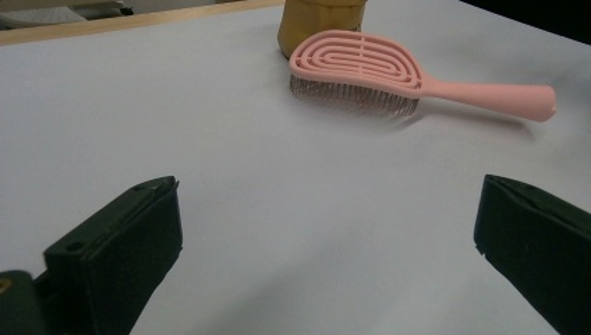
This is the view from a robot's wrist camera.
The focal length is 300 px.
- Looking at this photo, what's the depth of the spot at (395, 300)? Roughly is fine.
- 0.14 m
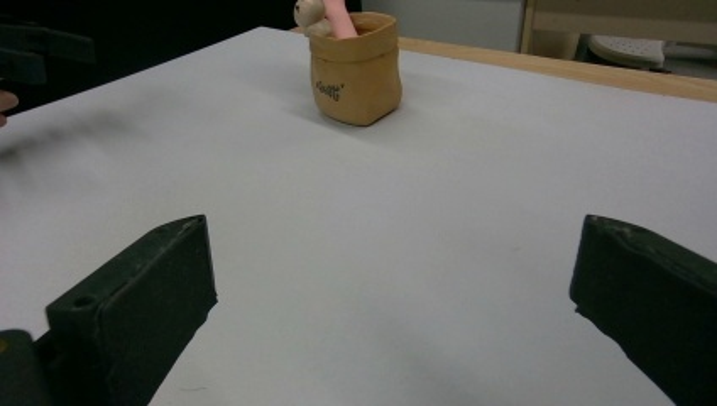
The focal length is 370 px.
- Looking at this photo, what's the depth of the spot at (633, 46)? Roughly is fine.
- 1.55 m
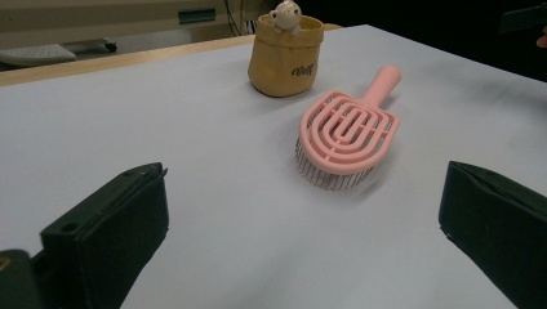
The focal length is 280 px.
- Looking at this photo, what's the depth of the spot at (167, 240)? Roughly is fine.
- 0.17 m
